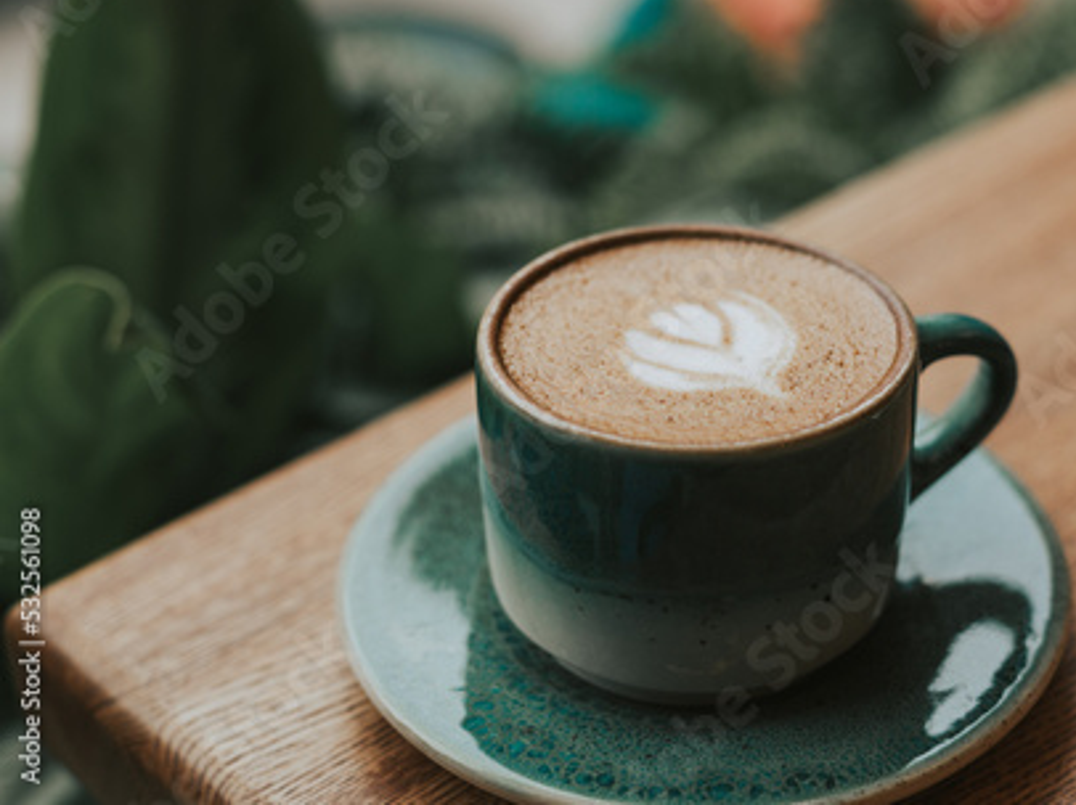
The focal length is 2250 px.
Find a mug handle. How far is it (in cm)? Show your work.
Location: (971, 401)
Edge pixels: (918, 496), (979, 321)
Apparent size = sqrt((979 - 918)^2 + (496 - 321)^2) = 185 px
Real size: about 3.9 cm
Distance = focal length * real size / apparent size = 2250 * 3.9 / 185 = 47.4 cm
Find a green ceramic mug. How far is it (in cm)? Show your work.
Location: (711, 507)
Edge pixels: (488, 544), (1003, 411)
Apparent size = sqrt((1003 - 488)^2 + (544 - 411)^2) = 532 px
Real size: about 10.4 cm
Distance = focal length * real size / apparent size = 2250 * 10.4 / 532 = 44.0 cm
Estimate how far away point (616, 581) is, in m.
0.438
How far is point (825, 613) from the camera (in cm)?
45.0
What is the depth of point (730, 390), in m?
0.447
